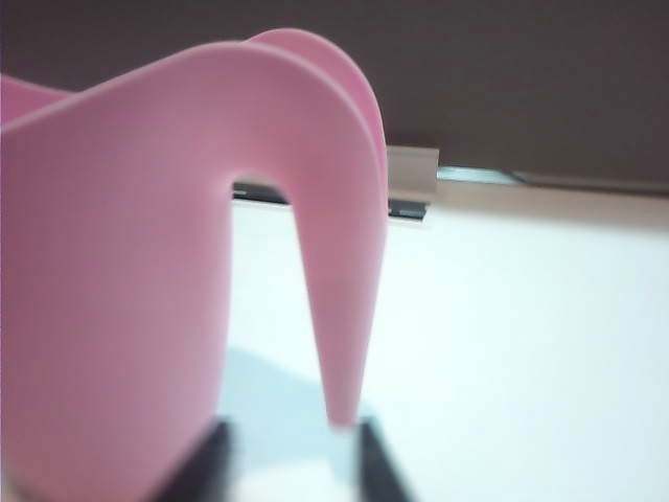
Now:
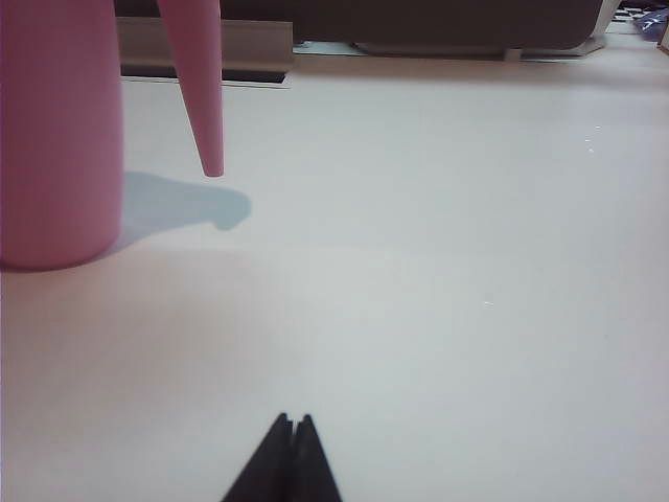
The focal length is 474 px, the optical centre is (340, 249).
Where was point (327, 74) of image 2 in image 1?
[478, 211]
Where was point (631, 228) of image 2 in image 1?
out of view
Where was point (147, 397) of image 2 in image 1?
out of view
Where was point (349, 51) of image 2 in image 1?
[502, 180]
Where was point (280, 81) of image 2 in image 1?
[421, 217]
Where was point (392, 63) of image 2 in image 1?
[559, 199]
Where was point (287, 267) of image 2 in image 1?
out of view
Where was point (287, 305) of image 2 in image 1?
out of view
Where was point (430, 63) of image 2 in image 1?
[610, 202]
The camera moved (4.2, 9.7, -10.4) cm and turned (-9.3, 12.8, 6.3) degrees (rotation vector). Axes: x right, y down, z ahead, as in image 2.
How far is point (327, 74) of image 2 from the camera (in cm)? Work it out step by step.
In image 1: (478, 211)
Lens distortion: small
Corrected for the turn = (478, 211) rotated by (9.3, -12.8, -6.3) degrees = (362, 125)
Disparity in y = 125 - 74 = 51 px
Pixels from centre = 125 - 249 = -124 px
Depth = (focal length * move down - pixels from centre * move ahead) / disparity = (474 * 9.7 - (-124) * (-10.4)) / 51 = (4597.8 - 1289.6) / 51 = 3308.2 / 51 = 64.9 cm
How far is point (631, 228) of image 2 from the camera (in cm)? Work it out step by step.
In image 1: out of view, so can't triangulate
Estimated depth: about 36.6 cm
